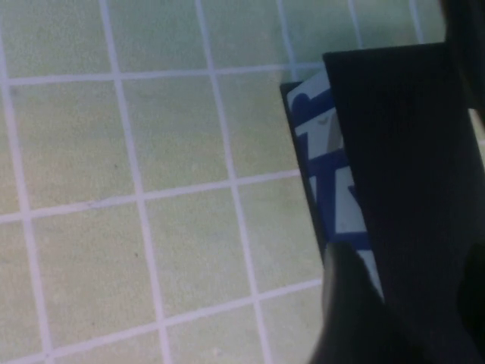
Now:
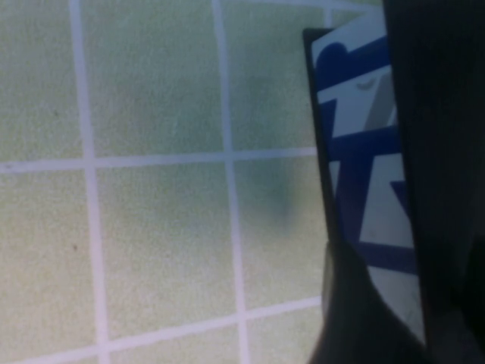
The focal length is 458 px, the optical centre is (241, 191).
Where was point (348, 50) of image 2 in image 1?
[310, 98]
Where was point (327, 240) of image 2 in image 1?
[315, 237]
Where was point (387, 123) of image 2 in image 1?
[339, 146]
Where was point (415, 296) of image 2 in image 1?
[373, 263]
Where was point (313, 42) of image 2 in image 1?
[287, 93]
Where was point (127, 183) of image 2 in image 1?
[166, 208]
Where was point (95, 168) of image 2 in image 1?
[144, 200]
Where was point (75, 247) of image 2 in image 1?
[136, 254]
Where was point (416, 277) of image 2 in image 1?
[371, 251]
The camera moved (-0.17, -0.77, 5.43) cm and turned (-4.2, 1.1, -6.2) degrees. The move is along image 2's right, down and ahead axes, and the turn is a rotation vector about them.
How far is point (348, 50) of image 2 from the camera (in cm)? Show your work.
In image 1: (310, 98)
Lens distortion: small
Corrected for the turn = (310, 98) rotated by (4.2, -1.1, 6.2) degrees = (314, 71)
Disparity in x = 314 − 348 = -34 px
Pixels from centre = 314 − 241 = 73 px
Depth = (focal length × move right − pixels from centre × move ahead) ÷ disparity = (458 × (-0.17) − 73 × 5.43) ÷ (-34) = (-77.86 − 396.39) ÷ (-34) = -474.25 ÷ (-34) = 13.9 cm
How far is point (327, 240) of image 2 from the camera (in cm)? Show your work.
In image 1: (315, 237)
Lens distortion: small
Corrected for the turn = (315, 237) rotated by (4.2, -1.1, 6.2) degrees = (302, 210)
Disparity in y = 210 − 240 = -30 px
Pixels from centre = 210 − 191 = 19 px
Depth = (focal length × move down − pixels from centre × move ahead) ÷ disparity = (458 × (-0.77) − 19 × 5.43) ÷ (-30) = (-352.66 − 103.17) ÷ (-30) = -455.83 ÷ (-30) = 15.2 cm
